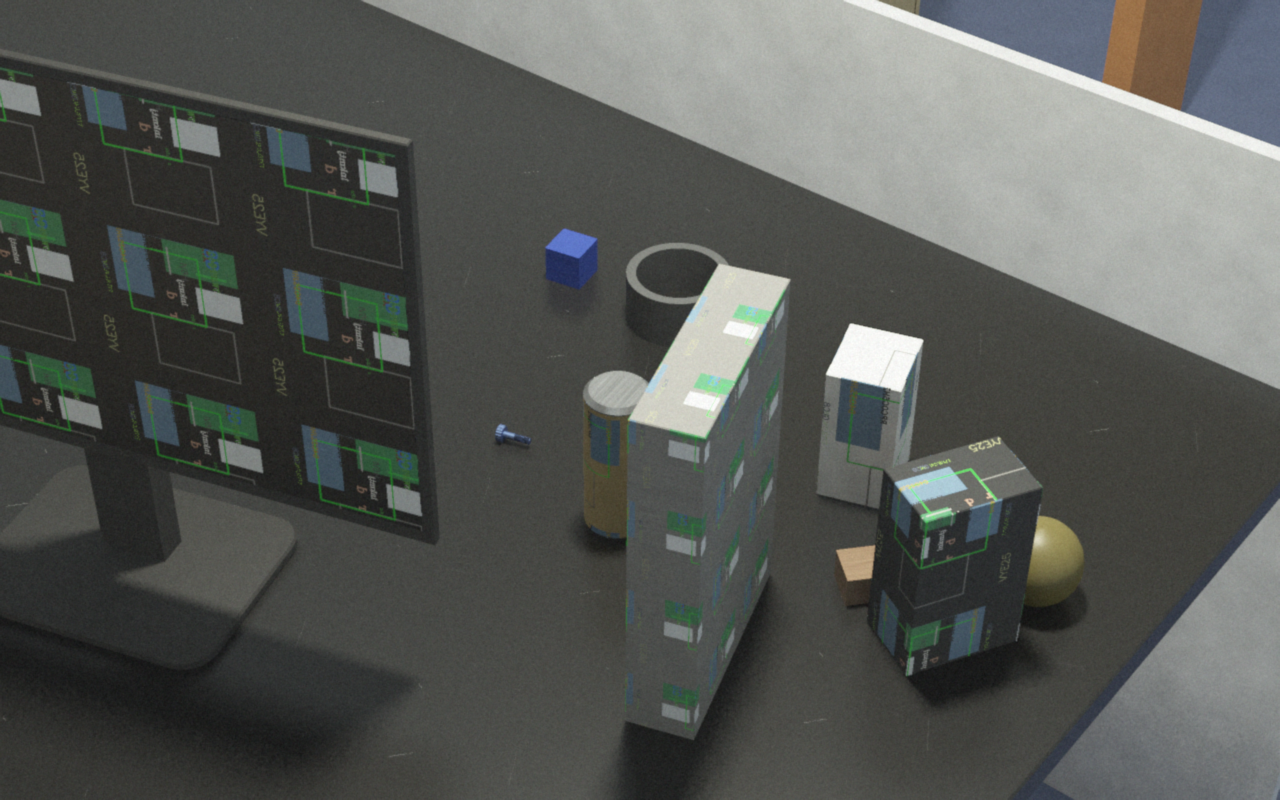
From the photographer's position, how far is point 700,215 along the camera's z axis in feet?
6.642

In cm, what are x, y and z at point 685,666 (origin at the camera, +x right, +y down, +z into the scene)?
(3.2, 18.5, 146.0)

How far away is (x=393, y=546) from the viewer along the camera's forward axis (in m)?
1.659

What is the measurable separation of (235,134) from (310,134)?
0.181 feet

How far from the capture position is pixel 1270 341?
6.451 ft

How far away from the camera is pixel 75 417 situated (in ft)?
5.076

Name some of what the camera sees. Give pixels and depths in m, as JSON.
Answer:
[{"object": "box", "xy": [867, 413], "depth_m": 1.643}, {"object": "monitor", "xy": [199, 348], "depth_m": 1.454}]

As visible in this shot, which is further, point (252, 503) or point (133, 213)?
point (252, 503)

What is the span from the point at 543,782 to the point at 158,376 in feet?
1.292

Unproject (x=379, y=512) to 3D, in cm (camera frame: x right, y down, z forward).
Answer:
(-18.4, 7.9, 148.7)

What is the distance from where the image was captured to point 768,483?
1.551 m

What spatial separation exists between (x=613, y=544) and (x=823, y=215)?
50.6 centimetres

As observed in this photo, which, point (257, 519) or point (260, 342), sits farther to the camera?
point (257, 519)

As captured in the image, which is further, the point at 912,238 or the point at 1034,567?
the point at 912,238

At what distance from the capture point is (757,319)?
56.07 inches

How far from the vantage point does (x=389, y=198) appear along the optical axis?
4.295ft

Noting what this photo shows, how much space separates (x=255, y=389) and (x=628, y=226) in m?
0.627

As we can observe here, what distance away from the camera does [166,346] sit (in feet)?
4.807
